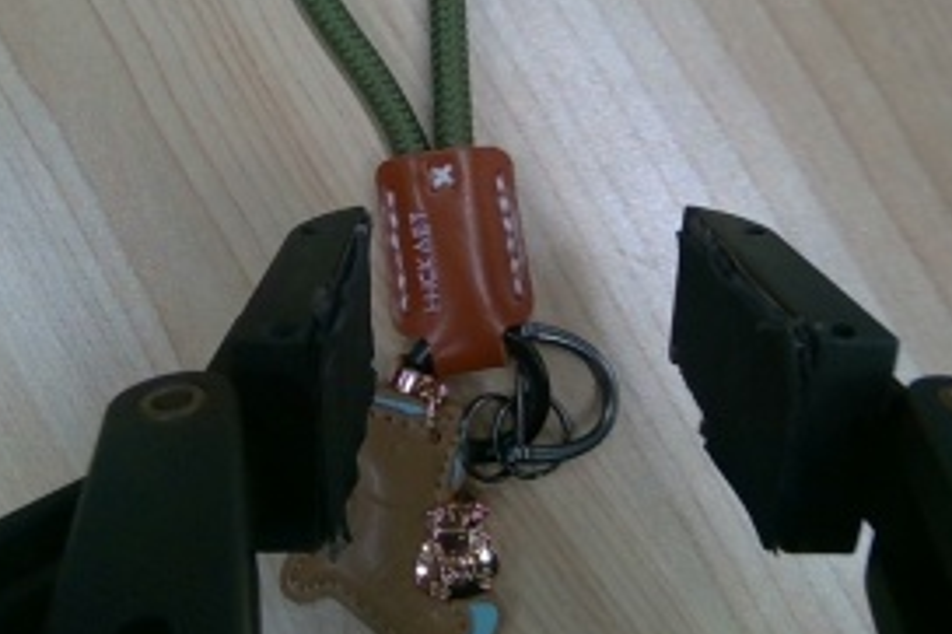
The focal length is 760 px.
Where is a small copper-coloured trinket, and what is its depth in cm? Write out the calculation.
Location: (460, 558)
Edge pixels: (456, 502), (456, 597)
Apparent size = 597 - 502 = 95 px
Physical size ≈ 1.7 cm
Distance from the camera = focal length · physical size / apparent size = 760 · 1.7 / 95 = 13.6 cm
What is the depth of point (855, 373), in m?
0.071
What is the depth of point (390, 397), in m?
0.136
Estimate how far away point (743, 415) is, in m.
0.084
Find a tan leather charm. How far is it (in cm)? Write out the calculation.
Location: (449, 204)
Edge pixels: (439, 153), (472, 368)
Apparent size = √((472 - 439)² + (368 - 153)²) = 218 px
Physical size ≈ 3.8 cm
Distance from the camera = focal length · physical size / apparent size = 760 · 3.8 / 218 = 13.2 cm
